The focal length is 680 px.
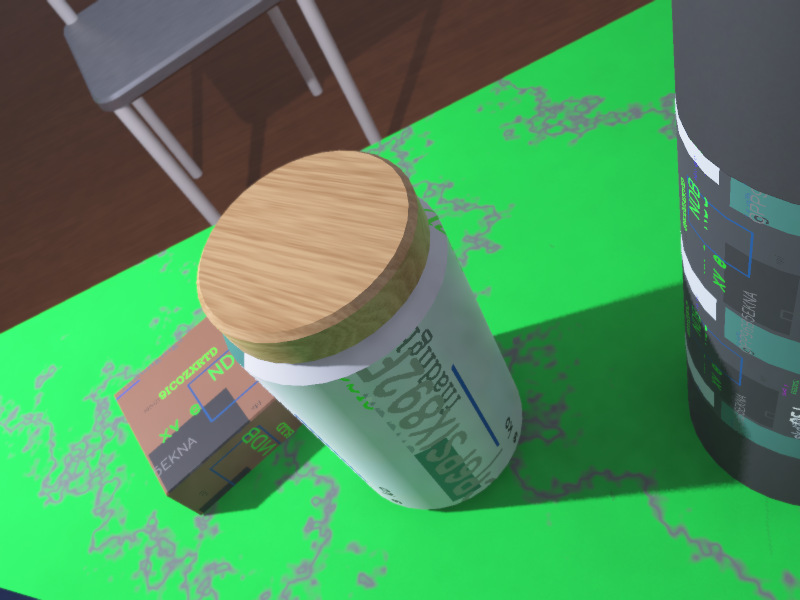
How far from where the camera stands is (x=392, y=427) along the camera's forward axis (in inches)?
8.25

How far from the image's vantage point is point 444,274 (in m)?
0.192

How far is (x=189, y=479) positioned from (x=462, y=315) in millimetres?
155

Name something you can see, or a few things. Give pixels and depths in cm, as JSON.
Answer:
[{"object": "box", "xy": [202, 418], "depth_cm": 30.4}]

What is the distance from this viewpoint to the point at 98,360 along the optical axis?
1.287 feet

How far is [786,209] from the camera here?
12.5cm

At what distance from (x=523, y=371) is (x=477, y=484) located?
0.058m

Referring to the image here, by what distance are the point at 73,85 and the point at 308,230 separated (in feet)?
8.211

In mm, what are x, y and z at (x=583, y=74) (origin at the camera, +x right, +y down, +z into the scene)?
(104, -128, 387)

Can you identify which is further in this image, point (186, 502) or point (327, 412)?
point (186, 502)

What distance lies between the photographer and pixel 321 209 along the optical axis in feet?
0.642

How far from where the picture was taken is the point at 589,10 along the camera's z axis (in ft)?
5.203

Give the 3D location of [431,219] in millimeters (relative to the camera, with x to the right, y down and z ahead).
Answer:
(9, -24, 203)

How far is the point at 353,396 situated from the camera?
0.632ft

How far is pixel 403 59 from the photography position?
1.735 m

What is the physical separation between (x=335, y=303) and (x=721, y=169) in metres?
0.093

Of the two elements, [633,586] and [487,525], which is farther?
[487,525]

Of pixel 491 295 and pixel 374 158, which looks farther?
pixel 491 295
